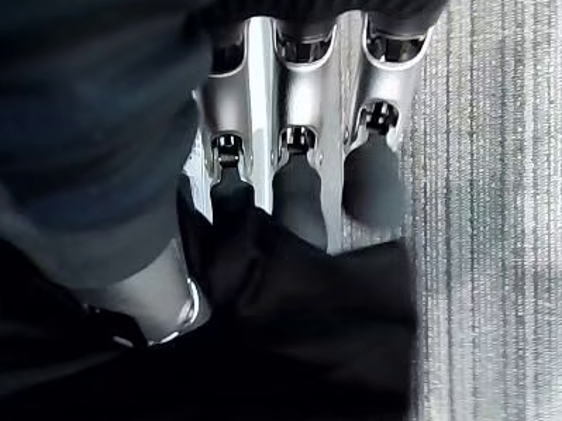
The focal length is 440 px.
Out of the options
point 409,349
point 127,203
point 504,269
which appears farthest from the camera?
point 504,269

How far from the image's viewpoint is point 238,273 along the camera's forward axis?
10.9cm

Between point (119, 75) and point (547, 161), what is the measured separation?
33.8 centimetres

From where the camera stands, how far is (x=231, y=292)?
4.26 inches

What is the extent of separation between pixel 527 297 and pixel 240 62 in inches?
11.18

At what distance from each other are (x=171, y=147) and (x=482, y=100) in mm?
323

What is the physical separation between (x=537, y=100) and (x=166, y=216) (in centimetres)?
32.7

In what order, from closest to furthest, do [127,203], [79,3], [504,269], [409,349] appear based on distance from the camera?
[79,3] → [127,203] → [409,349] → [504,269]

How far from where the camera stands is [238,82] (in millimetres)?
146

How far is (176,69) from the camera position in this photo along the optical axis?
0.062 m

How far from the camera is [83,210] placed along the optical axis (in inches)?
2.66

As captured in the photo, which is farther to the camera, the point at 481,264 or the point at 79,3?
the point at 481,264

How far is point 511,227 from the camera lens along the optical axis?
1.082 ft

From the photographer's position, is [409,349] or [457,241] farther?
[457,241]

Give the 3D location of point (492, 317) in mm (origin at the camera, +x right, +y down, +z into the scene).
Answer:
(152, 78, 329)

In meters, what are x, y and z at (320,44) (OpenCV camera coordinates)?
(0.012, -0.051, 0.147)

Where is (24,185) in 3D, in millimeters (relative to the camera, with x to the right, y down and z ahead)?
(-37, -4, 63)

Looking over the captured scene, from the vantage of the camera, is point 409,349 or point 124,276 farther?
point 409,349

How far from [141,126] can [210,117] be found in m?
0.089

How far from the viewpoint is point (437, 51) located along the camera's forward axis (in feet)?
1.163

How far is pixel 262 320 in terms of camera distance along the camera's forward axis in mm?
110

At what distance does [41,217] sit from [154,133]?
0.075 feet

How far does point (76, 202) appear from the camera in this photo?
66 mm
